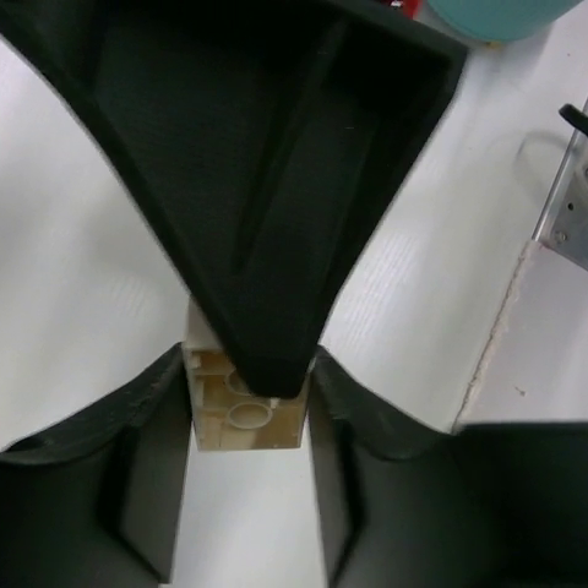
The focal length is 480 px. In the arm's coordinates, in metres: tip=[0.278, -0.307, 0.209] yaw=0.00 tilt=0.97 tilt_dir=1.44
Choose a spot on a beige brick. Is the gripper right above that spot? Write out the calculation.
Beige brick: at (240, 422)
Spot straight below the gripper: (248, 354)
Offset right in the image: about -0.004 m
Offset up in the image: about -0.020 m
Image right, in the arm's axes = (cos(yaw), sin(yaw)) = (cos(0.00), sin(0.00)) = (1.000, 0.000)
Image up, in the arm's axes = (-sin(yaw), cos(yaw)) = (0.000, 1.000)
Move = offset right * image right + offset up * image up = -0.004 * (1.000, 0.000) + (-0.020) * (0.000, 1.000) = (-0.004, -0.020) m
New position = tip + move = (0.278, -0.307) + (-0.004, -0.020) = (0.274, -0.327) m
Length of the move = sqrt((-0.004)^2 + (-0.020)^2) = 0.02040 m
Lined up (within 0.02 m)? 0.02040 >= 0.02, so no
